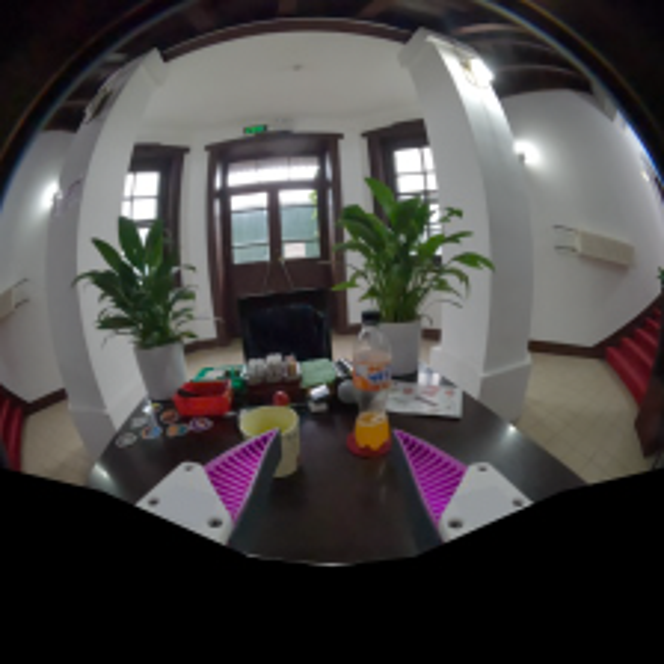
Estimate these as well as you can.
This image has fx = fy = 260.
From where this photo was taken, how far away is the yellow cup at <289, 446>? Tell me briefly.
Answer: Looking through the camera, the yellow cup at <289, 446> is about 359 mm away.
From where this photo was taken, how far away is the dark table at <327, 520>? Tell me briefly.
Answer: Looking through the camera, the dark table at <327, 520> is about 282 mm away.
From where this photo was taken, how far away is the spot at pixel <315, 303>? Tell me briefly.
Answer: Looking through the camera, the spot at pixel <315, 303> is about 1239 mm away.
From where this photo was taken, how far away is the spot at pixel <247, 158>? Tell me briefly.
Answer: Looking through the camera, the spot at pixel <247, 158> is about 3174 mm away.
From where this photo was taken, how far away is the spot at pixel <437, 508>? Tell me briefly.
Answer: Looking through the camera, the spot at pixel <437, 508> is about 72 mm away.
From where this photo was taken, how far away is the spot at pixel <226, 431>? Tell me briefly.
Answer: Looking through the camera, the spot at pixel <226, 431> is about 493 mm away.
